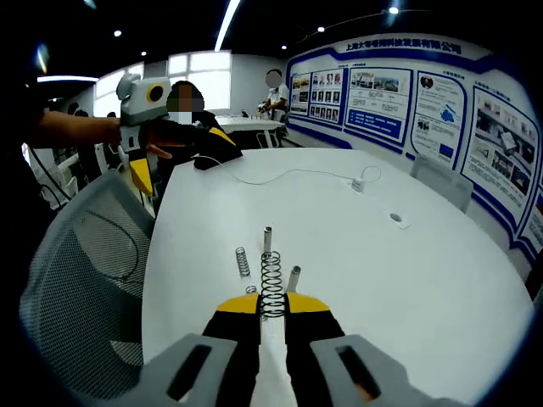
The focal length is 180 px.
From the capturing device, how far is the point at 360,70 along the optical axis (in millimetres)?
1856

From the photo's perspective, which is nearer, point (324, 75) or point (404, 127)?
point (404, 127)

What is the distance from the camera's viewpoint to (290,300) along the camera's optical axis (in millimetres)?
98

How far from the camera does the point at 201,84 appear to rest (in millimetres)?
3337

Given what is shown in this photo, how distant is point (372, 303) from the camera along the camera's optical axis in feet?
0.714

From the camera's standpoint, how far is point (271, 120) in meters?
2.439

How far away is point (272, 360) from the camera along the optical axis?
0.501 ft

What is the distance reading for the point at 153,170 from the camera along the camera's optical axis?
0.994 m

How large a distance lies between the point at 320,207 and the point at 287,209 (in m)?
0.088

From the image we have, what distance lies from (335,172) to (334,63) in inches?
119.56

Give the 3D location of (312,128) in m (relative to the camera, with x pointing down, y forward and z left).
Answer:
(-1.743, 3.495, -0.817)

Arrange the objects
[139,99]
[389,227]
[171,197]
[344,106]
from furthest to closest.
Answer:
[344,106], [171,197], [389,227], [139,99]

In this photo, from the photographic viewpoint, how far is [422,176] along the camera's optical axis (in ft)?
2.473

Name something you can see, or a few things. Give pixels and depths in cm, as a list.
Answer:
- pins (266, 240): 27.5 cm

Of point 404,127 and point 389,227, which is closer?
point 389,227

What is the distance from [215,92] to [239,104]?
72.8cm

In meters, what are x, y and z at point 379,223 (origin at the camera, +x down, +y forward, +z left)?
(0.034, 0.396, -0.265)

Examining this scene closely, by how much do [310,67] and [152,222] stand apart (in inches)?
161.72
